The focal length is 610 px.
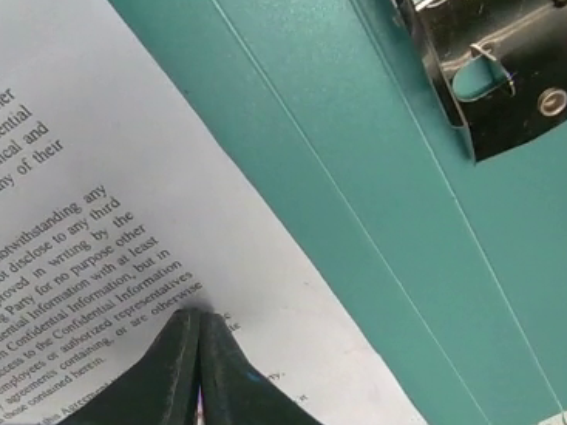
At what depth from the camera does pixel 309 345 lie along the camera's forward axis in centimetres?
16.2

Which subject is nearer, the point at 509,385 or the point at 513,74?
the point at 513,74

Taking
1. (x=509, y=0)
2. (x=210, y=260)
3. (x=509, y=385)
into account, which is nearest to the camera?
(x=509, y=0)

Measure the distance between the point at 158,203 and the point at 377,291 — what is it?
0.061m

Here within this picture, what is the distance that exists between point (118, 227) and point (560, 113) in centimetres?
9.6

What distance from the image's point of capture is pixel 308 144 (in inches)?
5.06

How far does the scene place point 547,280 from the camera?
0.164 meters

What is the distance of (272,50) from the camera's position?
0.116 m

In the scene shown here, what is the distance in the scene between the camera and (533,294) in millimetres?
166

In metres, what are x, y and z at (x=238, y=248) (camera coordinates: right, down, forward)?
(-0.011, 0.008, 0.140)

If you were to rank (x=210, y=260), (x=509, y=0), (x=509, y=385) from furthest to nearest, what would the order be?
(x=509, y=385), (x=210, y=260), (x=509, y=0)

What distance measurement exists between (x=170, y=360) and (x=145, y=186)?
40 mm

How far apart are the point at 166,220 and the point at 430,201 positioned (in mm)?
60

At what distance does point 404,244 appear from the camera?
0.488 feet

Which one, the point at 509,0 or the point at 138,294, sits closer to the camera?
the point at 509,0

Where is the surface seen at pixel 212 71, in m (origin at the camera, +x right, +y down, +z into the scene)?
(-0.014, -0.027, 0.116)

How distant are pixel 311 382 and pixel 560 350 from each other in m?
0.072

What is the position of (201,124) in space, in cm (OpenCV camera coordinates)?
(-1.6, -1.7, 12.1)

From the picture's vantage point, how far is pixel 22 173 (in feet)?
0.389

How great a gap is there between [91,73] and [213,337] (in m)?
0.056

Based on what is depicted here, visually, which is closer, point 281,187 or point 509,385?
point 281,187

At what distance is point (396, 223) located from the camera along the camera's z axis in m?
0.145

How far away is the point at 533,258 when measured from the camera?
15.9cm
